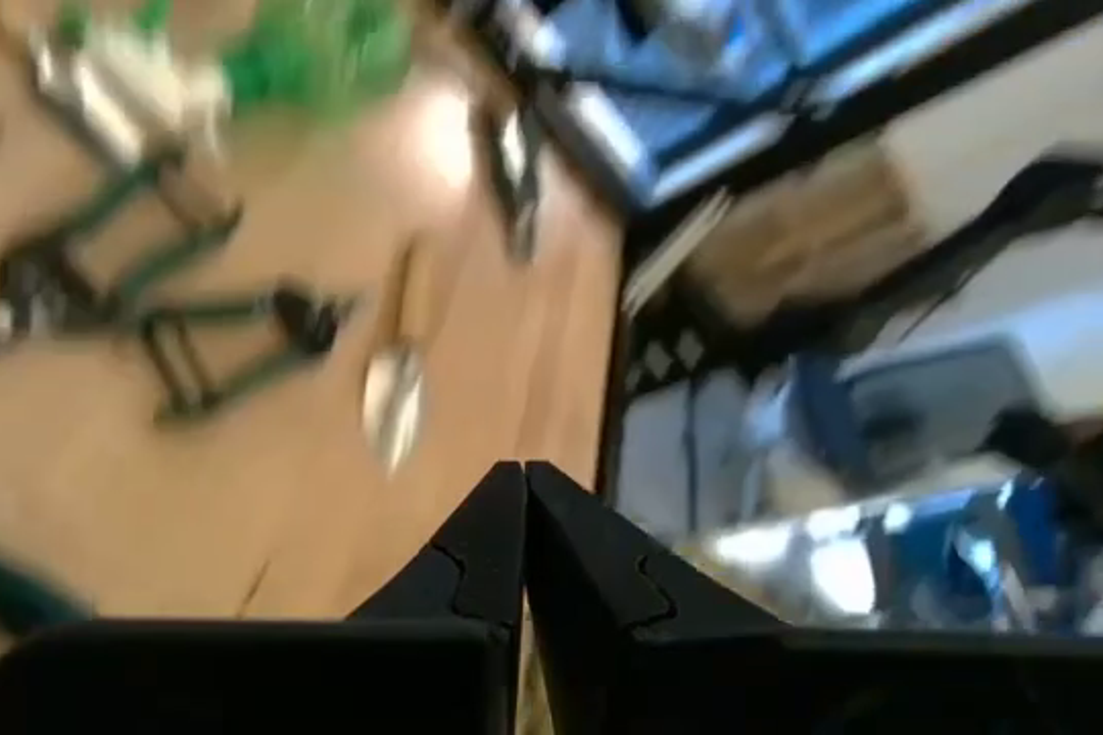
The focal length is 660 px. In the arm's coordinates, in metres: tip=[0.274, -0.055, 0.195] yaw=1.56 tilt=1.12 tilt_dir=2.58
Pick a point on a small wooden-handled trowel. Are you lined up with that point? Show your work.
Small wooden-handled trowel: at (395, 374)
Where the gripper would land if lowered vertically: (55, 630)
Error right in the image ≈ 0.143 m
Error up in the image ≈ 0.162 m
Image right, in the arm's axes = (cos(yaw), sin(yaw)) = (cos(1.56), sin(1.56)) = (0.011, 1.000)
Image up, in the arm's axes = (-sin(yaw), cos(yaw)) = (-1.000, 0.011)
Move = error right × image right + error up × image up = 0.143 × (0.011, 1.000) + 0.162 × (-1.000, 0.011) = (-0.160, 0.145) m
Goal = tip + move = (0.274, -0.055) + (-0.160, 0.145) = (0.114, 0.090) m
Length of the move = √((-0.160)² + 0.145²) = 0.216 m
Lined up (within 0.02 m)? 0.216 ≥ 0.02, so no
